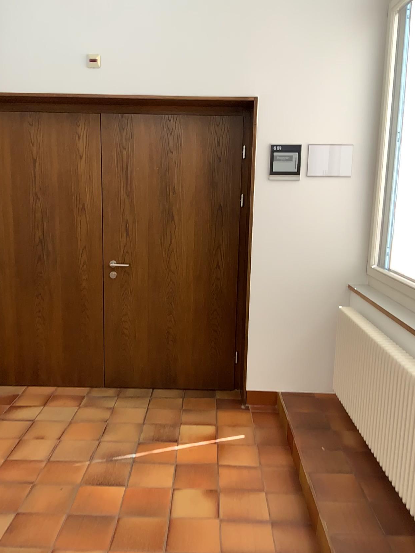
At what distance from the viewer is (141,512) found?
2597mm

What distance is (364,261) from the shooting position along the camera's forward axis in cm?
378

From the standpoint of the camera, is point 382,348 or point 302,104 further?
point 302,104

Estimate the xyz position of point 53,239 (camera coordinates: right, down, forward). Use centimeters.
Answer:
(-117, -28, 403)

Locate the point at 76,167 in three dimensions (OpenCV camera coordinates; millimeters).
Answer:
(-978, -815, 3933)

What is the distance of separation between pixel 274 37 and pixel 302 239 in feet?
4.45

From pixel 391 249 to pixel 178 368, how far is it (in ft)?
6.06

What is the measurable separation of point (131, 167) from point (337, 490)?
258 centimetres

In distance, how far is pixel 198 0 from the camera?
3500 mm

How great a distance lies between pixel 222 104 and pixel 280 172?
65cm

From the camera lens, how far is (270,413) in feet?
12.4

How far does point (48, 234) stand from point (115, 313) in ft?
2.61

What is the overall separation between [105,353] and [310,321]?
63.2 inches

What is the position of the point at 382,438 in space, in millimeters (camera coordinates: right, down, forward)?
(866, 802, 2642)

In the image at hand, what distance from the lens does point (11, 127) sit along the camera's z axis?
12.8 feet

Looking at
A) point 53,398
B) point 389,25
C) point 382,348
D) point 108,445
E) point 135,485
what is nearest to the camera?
point 382,348

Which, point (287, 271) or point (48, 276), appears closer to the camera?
point (287, 271)

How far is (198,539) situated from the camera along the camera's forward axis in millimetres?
2413

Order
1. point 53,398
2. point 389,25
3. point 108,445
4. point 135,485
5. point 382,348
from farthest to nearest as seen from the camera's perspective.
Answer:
point 53,398 → point 389,25 → point 108,445 → point 135,485 → point 382,348

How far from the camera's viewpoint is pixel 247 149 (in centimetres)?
394

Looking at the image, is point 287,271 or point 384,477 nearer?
point 384,477

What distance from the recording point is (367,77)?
3.57m

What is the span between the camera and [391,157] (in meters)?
3.65
